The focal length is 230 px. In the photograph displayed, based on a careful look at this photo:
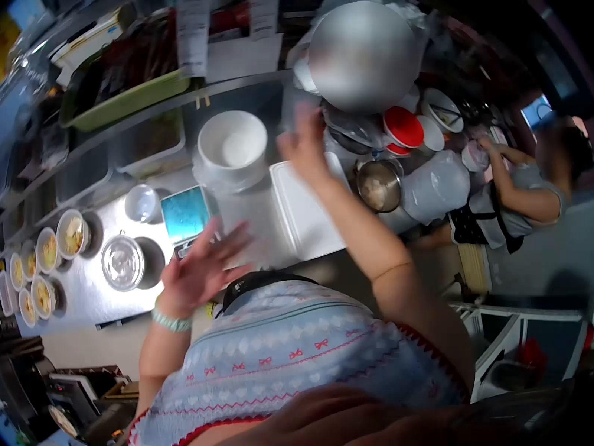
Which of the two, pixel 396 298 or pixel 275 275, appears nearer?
pixel 396 298

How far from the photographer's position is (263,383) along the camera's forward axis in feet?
0.671

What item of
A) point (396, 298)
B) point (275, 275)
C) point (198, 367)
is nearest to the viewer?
point (198, 367)

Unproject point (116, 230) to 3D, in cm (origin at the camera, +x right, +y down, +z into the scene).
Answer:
(-58.9, 2.3, 57.6)

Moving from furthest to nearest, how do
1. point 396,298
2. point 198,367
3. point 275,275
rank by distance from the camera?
point 275,275
point 396,298
point 198,367

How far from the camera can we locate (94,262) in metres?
0.538

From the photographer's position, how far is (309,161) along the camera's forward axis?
15.89 inches

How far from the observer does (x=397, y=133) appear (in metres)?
0.657

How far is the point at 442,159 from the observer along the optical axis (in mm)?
569

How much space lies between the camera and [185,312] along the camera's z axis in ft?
1.002

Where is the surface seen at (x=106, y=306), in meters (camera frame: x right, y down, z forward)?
(-0.641, 0.287, 0.532)

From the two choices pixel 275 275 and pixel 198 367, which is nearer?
pixel 198 367

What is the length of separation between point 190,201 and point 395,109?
0.730 m

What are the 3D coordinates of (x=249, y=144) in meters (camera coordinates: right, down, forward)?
(-0.117, -0.198, 0.542)

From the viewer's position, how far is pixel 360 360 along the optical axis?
20.3 centimetres

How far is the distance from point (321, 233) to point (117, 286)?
1.954ft

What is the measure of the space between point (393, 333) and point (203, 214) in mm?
554

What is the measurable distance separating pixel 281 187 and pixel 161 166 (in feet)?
1.313

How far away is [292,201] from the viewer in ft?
1.850

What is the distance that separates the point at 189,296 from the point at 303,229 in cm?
32.3

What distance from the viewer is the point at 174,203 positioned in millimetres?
585

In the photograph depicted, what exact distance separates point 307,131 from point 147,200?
0.512 m

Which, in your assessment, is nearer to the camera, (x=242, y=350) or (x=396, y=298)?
(x=242, y=350)
